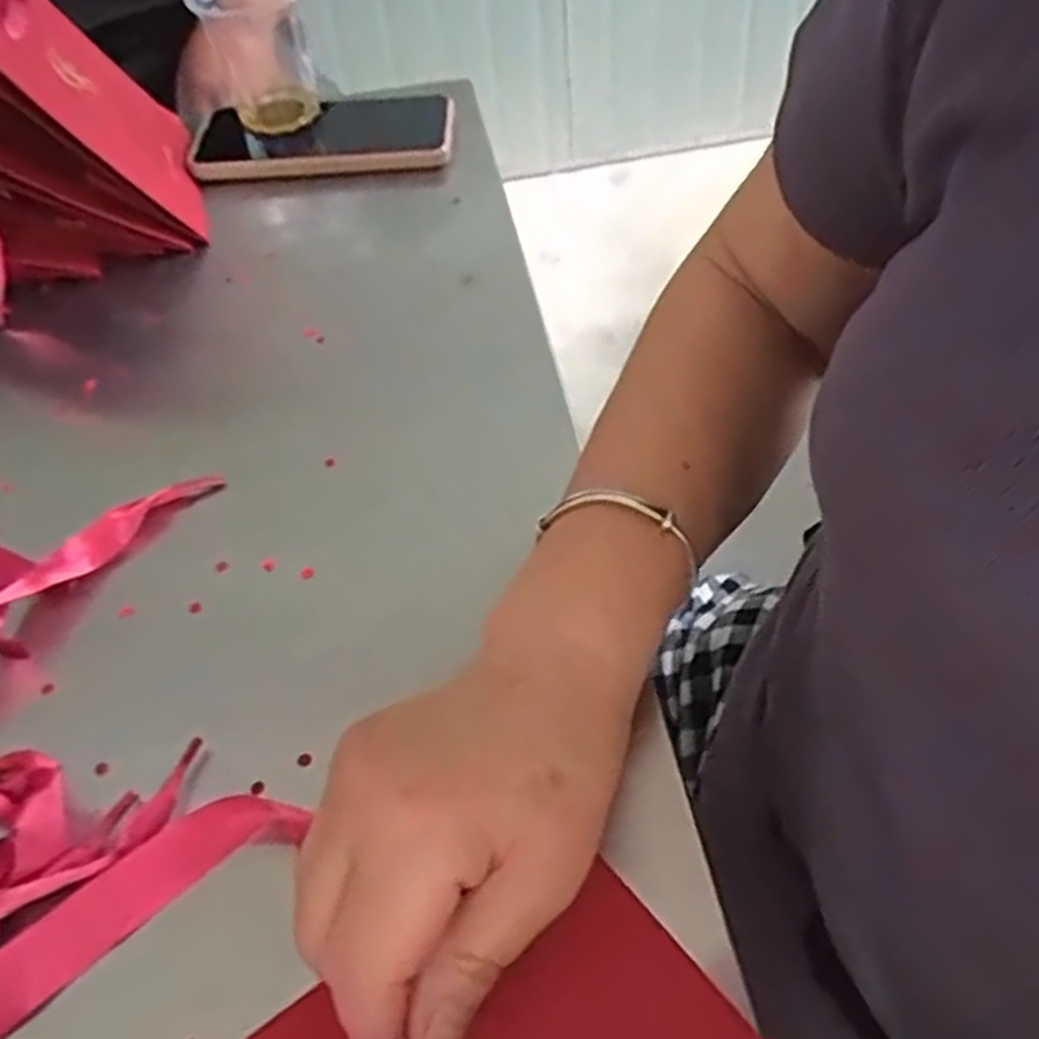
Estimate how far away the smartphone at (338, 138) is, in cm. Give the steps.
Opposite edges: (190, 148), (453, 131)
Actual span across the line of sight ≈ 16.9 cm
Apparent span = √((453 − 190)² + (148 − 131)²) = 264 px
Focal length ≈ 910 px
Distance = focal length × actual span ÷ apparent span = 910 × 16.9 ÷ 264 = 58.3 cm
